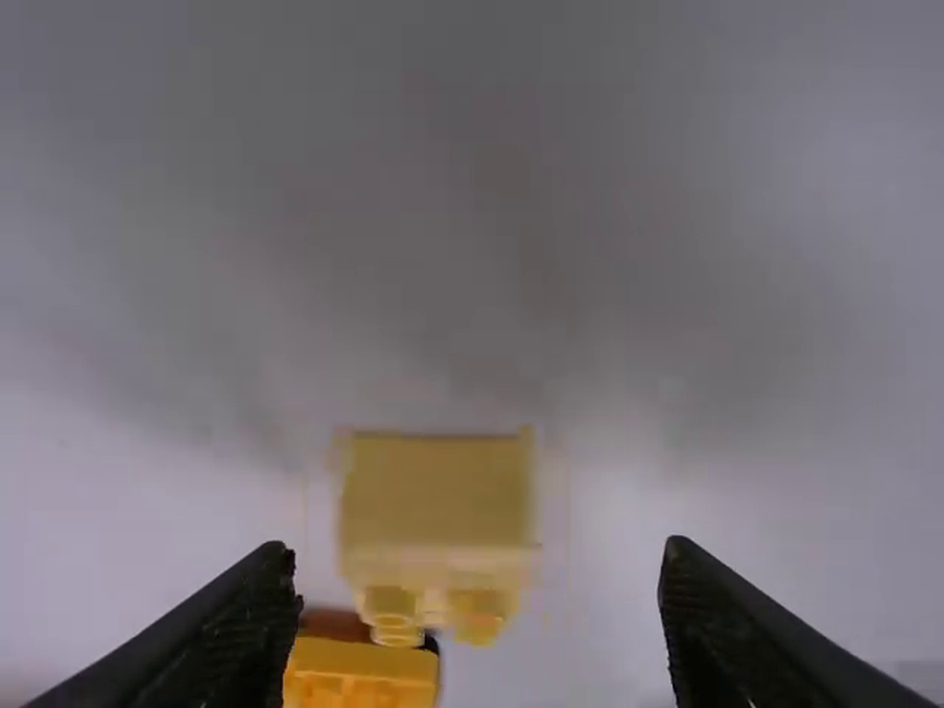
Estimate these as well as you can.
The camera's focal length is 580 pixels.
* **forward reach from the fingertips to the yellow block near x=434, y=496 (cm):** 0.5
